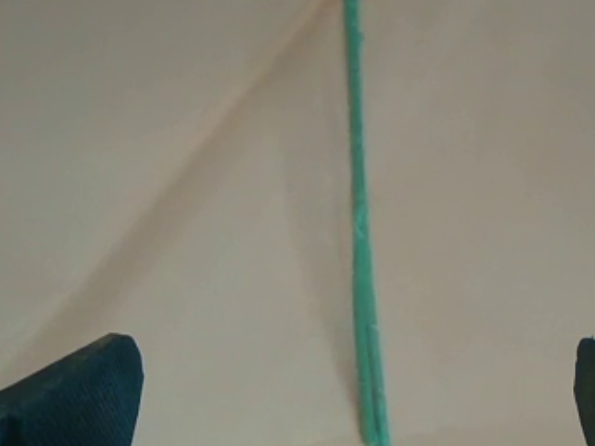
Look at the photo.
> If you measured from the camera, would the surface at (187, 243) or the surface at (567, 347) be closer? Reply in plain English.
I'd say the surface at (187, 243).
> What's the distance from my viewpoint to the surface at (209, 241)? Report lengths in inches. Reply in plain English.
Approximately 11.2 inches.
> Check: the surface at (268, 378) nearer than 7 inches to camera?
Nope
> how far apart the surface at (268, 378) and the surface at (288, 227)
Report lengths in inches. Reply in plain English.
I get 2.5 inches.
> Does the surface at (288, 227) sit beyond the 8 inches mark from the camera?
Yep
